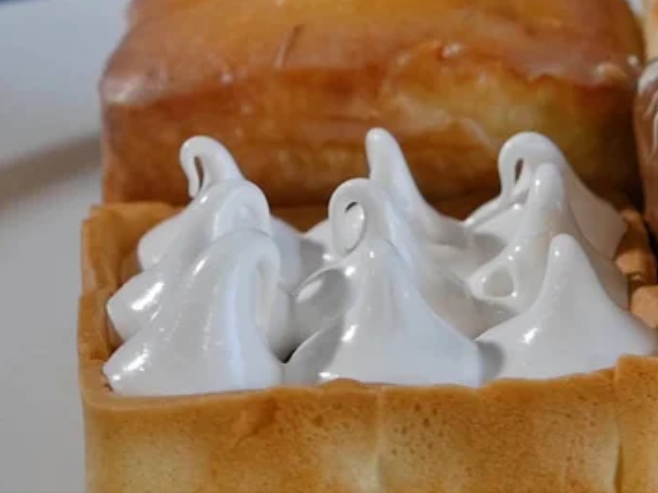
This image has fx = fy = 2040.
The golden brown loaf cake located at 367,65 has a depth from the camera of 9.3 inches.
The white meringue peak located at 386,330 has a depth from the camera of 7.6 inches.
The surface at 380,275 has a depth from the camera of 7.7 inches.
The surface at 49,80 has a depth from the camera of 11.7 inches.
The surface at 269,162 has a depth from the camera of 9.4 inches.
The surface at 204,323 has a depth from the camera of 7.6 inches.
